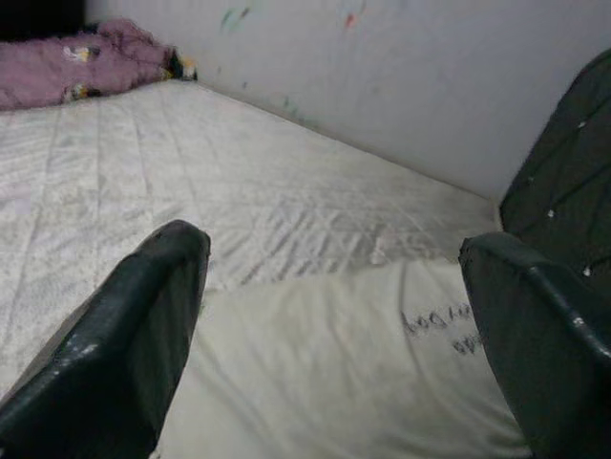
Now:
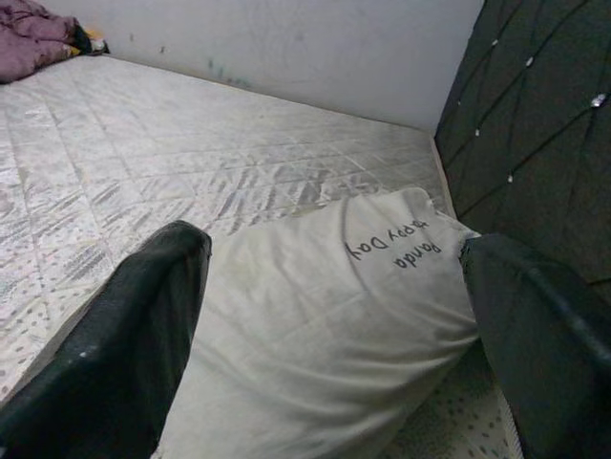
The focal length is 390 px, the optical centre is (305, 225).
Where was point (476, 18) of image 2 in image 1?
[563, 96]
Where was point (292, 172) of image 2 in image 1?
[349, 221]
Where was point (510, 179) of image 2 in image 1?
[587, 272]
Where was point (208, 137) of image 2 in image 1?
[273, 172]
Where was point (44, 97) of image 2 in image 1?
[133, 112]
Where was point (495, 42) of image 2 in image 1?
[581, 125]
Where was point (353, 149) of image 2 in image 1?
[413, 207]
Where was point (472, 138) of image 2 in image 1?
[544, 218]
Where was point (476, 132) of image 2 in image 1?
[550, 213]
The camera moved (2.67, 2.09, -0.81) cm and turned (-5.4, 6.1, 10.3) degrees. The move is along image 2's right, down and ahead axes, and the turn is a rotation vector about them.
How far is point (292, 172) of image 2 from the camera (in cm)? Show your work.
Match in image 1: (349, 221)
Lens distortion: small
With the camera's turn undone = (349, 221) rotated by (5.4, -6.1, -10.3) degrees = (303, 180)
Parallax in x = 303 − 292 = 11 px
Pixels from centre = 303 − 305 = -2 px
Depth = (focal length × move right − pixels from centre × move ahead) / parallax = (390 × 2.67 − (-2) × (-0.81)) / 11 = (1041.3 − 1.62) / 11 = 1039.68 / 11 = 94.5 cm
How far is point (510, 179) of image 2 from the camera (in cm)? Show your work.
Match in image 1: (587, 272)
Lens distortion: small
With the camera's turn undone = (587, 272) rotated by (5.4, -6.1, -10.3) degrees = (528, 189)
Parallax in x = 528 − 510 = 18 px
Pixels from centre = 528 − 305 = 223 px
Depth = (focal length × move right − pixels from centre × move ahead) / parallax = (390 × 2.67 − 223 × (-0.81)) / 18 = (1041.3 − (-180.63)) / 18 = 1221.93 / 18 = 67.9 cm
